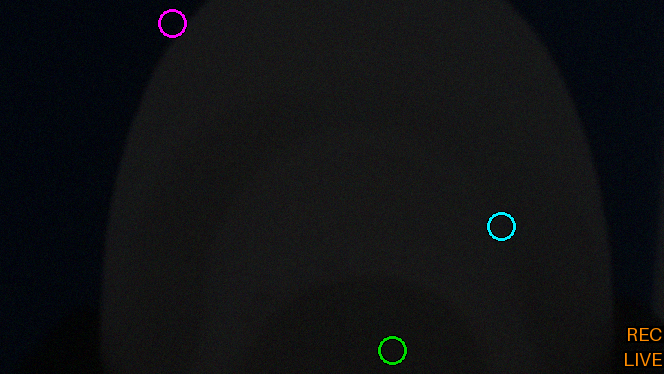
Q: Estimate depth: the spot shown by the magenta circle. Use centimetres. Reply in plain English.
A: Its depth is about 13.3 centimetres.
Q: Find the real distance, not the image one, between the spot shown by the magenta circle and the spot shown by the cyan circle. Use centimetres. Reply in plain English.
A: That's roughly 4.9 centimetres.
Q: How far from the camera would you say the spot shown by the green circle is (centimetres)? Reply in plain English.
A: About 8.5 centimetres.
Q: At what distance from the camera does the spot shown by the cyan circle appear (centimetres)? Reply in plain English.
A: The spot shown by the cyan circle sits about 10.8 centimetres away.
